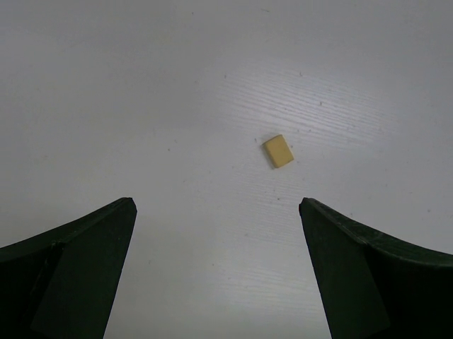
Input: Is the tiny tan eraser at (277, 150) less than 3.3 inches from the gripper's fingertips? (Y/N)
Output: N
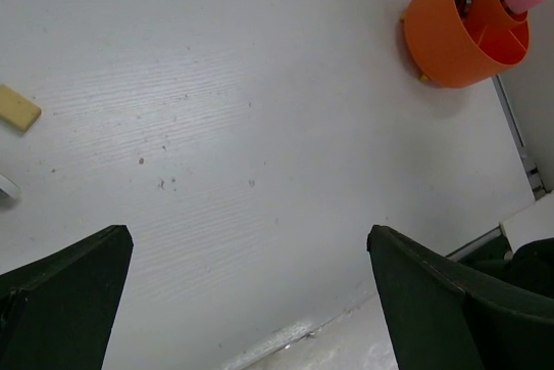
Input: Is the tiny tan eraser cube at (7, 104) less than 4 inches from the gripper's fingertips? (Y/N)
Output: N
